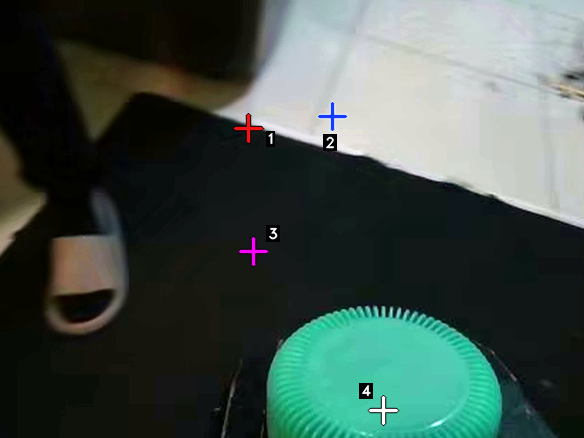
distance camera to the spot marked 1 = 48in
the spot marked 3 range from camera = 39in
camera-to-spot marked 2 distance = 51in
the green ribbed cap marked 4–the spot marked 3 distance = 37in
